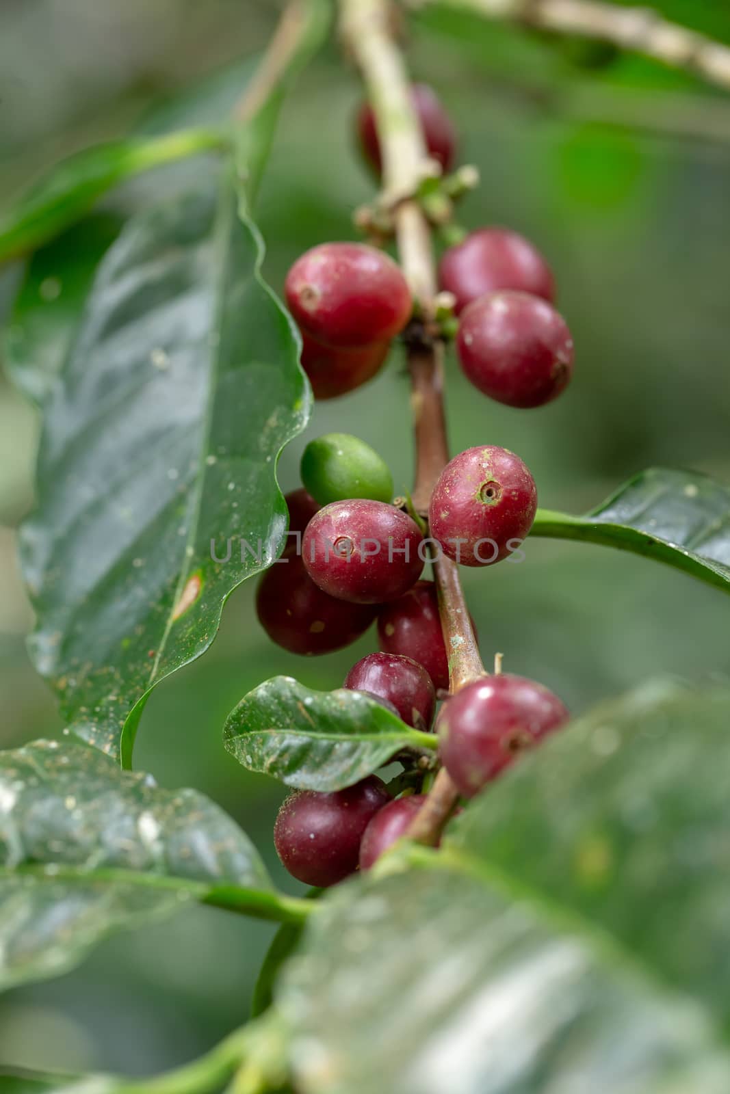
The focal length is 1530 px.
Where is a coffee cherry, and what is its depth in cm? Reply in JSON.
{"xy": [494, 727], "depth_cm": 15.3}
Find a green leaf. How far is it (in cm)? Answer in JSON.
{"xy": [161, 463], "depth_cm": 23.0}
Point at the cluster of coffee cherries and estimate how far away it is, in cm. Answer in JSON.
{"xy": [388, 539], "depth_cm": 17.9}
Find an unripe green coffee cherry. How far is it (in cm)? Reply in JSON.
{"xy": [344, 470], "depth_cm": 19.5}
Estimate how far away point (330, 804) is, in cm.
17.3
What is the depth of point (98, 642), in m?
0.216
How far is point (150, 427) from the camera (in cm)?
23.7
